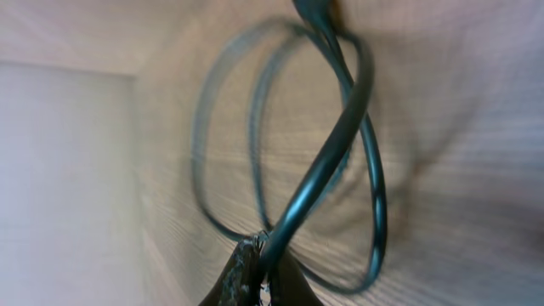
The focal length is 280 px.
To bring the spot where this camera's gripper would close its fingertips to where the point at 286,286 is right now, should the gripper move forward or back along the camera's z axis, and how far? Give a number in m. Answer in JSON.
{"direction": "back", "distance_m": 0.033}

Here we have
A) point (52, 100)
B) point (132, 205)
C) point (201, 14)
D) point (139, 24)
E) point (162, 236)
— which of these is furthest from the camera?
point (132, 205)

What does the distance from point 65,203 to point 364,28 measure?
788 mm

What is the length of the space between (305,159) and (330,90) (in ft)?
0.139

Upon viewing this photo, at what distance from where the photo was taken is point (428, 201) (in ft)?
0.346

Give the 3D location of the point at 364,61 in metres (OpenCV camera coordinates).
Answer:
(0.043, -0.041, 0.125)

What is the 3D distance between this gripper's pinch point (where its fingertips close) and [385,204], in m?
0.058

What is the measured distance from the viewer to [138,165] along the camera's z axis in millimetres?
666

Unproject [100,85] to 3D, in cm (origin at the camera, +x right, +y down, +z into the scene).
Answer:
(-42.2, -16.6, 68.4)

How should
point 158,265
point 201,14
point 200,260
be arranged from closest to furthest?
point 201,14
point 200,260
point 158,265

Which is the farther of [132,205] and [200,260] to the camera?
[132,205]

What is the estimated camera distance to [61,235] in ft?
2.187

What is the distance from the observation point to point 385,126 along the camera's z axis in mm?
119

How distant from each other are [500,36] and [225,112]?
199 mm

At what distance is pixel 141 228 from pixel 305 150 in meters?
0.665

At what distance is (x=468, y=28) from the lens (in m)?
0.091

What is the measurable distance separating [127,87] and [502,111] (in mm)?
787

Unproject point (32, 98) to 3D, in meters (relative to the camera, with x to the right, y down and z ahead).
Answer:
(-0.533, -0.121, 0.615)

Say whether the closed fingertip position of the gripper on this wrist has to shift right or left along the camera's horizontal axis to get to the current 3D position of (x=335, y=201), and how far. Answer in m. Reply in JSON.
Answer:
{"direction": "right", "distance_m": 0.035}

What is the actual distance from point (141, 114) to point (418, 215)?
60.3cm

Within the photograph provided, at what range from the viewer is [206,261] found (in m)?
0.311

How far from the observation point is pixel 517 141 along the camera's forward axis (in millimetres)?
83

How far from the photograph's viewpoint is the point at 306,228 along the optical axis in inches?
6.51

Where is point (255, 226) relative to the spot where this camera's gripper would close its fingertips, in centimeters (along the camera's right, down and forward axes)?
(-1.1, 2.3, 12.1)

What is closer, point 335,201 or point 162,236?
point 335,201

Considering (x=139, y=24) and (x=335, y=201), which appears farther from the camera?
(x=139, y=24)

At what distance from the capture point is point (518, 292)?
0.084 m
